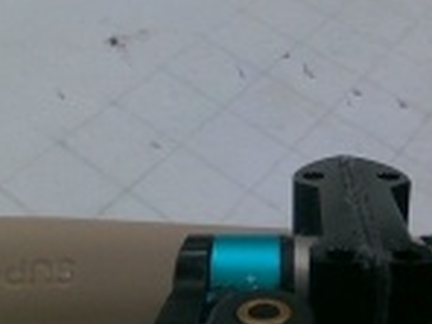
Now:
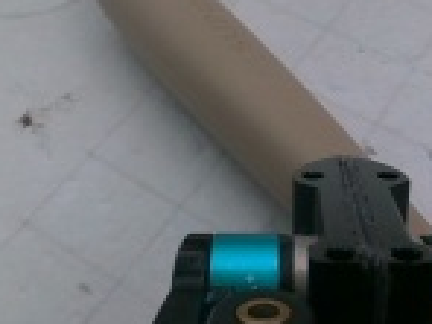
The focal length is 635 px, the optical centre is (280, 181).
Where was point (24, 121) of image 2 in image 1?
[112, 41]
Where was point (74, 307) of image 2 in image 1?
[148, 155]
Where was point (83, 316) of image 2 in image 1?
[154, 160]
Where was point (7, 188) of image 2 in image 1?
[99, 80]
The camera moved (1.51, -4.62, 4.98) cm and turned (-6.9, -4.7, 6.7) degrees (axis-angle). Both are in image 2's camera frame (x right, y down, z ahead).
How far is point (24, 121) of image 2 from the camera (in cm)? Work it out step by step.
Same point in image 1: (112, 41)
Lens distortion: small
With the camera's turn undone = (112, 41) rotated by (6.9, 4.7, -6.7) degrees = (142, -20)
Shift in y = -20 − 121 = -141 px
Pixels from centre = -20 − 181 = -201 px
Depth = (focal length × move down − pixels from centre × move ahead) / shift = (635 × (-4.62) − (-201) × 4.98) / (-141) = (-2933.7 − (-1000.98)) / (-141) = -1932.72 / (-141) = 13.7 cm
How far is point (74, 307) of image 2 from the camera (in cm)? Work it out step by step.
Same point in image 1: (148, 155)
Lens distortion: small
With the camera's turn undone = (148, 155) rotated by (6.9, 4.7, -6.7) degrees = (194, 91)
Shift in y = 91 − 307 = -216 px
Pixels from centre = 91 − 181 = -90 px
Depth = (focal length × move down − pixels from centre × move ahead) / shift = (635 × (-4.62) − (-90) × 4.98) / (-216) = (-2933.7 − (-448.2)) / (-216) = -2485.5 / (-216) = 11.5 cm
